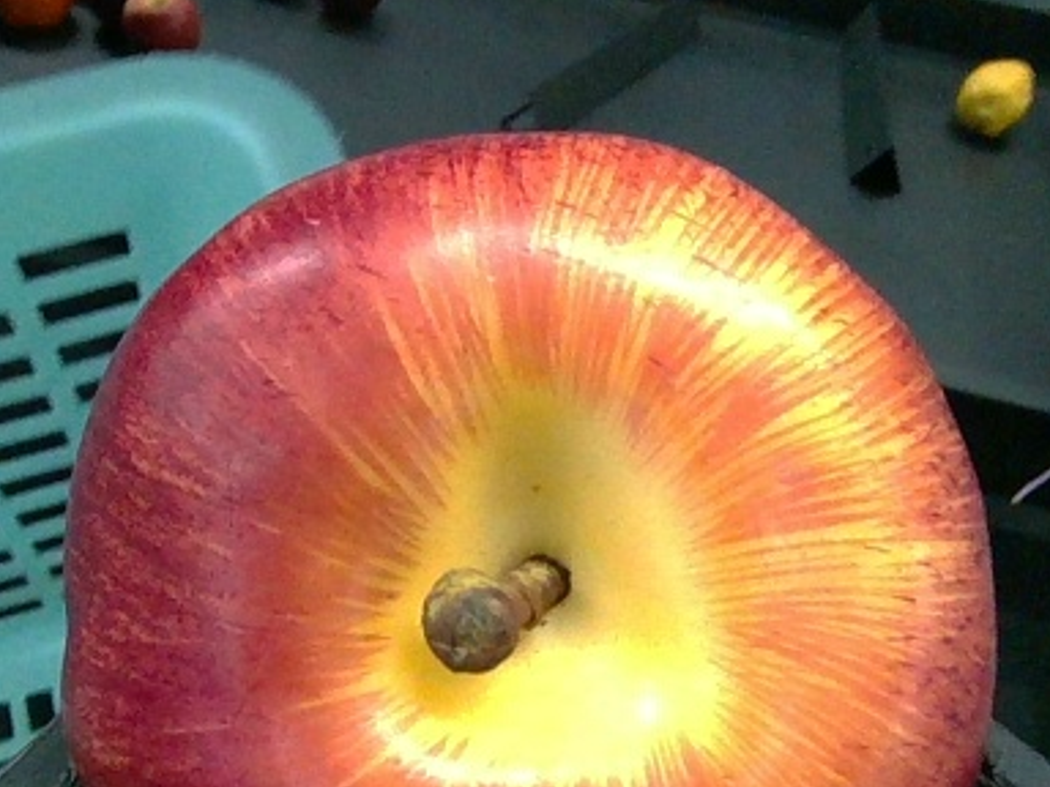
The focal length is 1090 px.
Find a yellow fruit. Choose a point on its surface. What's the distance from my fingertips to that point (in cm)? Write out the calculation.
Where the fingertips would meet: at (517, 719), depth: about 10.0 cm
Yellow fruit: at (996, 94), depth: about 107.4 cm
Ahead = object depth - fingertip depth = 107.4 - 10.0 = 97.4 cm
Right of the fingertips: about 55.3 cm
Down from the fingertips: about -40.2 cm
Total distance = sqrt(ahead^2 + right^2 + down^2) = sqrt(97.4^2 + 55.3^2 + (-40.2)^2) = 119.0 cm
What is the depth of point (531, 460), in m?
0.07
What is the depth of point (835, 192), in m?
1.00
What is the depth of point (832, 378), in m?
0.07
